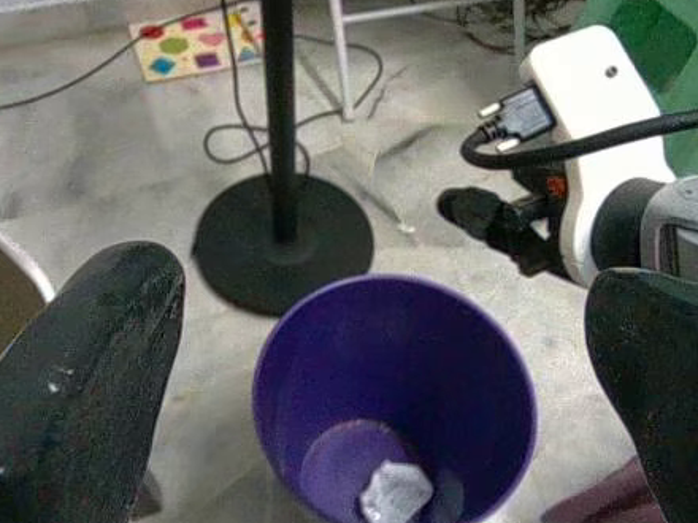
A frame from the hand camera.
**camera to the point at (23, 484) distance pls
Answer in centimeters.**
About 5.6 cm.

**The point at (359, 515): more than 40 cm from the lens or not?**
Yes.

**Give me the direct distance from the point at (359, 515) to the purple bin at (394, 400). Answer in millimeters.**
About 149 mm.

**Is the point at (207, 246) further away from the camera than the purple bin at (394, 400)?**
Yes.

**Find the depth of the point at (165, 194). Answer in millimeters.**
About 1083 mm.

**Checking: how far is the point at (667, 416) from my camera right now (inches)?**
About 3.2 in.

